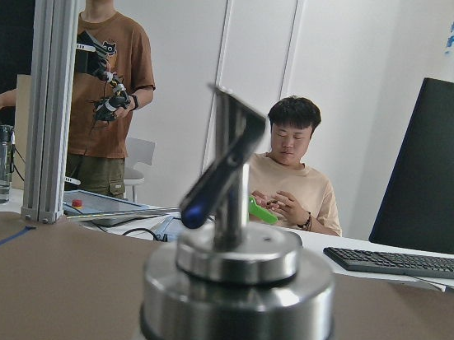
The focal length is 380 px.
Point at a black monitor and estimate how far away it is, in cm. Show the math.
Pixel: (414, 218)
Opposite edges: (411, 247), (436, 80)
Apparent size = √((436 - 411)² + (247 - 80)²) = 169 px
Real size ≈ 31.7 cm
Depth = focal length · real size / apparent size = 380 · 31.7 / 169 = 71.3 cm
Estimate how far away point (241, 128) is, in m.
0.189
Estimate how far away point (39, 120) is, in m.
0.643
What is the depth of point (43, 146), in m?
0.650
